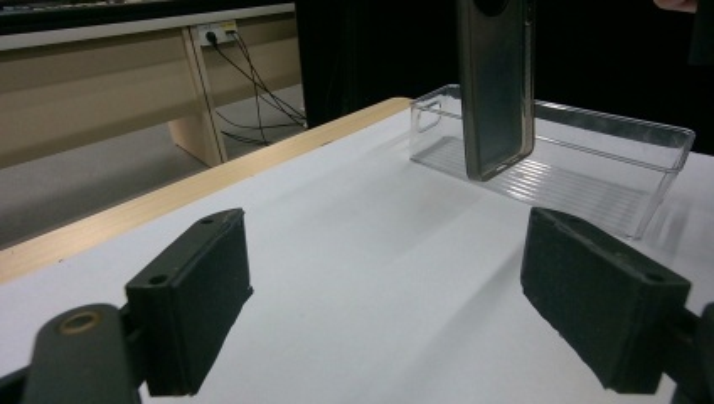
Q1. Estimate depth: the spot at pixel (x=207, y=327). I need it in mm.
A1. 76 millimeters.

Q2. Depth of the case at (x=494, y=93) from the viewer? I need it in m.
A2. 0.240 meters.

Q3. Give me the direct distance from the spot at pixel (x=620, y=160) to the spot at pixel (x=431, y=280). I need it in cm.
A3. 18.7 centimeters.

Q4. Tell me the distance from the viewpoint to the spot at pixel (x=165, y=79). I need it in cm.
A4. 150.3 centimeters.

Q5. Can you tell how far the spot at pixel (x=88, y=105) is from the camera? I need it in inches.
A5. 53.1 inches.

